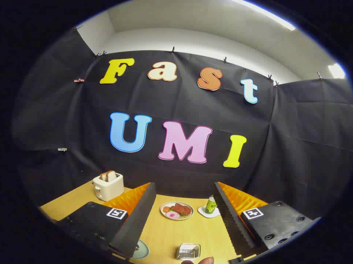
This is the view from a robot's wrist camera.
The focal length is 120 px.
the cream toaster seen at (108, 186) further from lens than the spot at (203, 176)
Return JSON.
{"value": false}

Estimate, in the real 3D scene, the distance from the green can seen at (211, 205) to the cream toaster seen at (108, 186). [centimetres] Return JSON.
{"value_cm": 59.3}

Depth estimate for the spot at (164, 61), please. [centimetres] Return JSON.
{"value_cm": 82.2}

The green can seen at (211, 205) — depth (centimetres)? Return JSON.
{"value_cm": 51.7}

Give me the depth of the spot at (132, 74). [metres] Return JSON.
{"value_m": 0.822}

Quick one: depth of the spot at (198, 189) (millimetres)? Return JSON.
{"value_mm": 831}

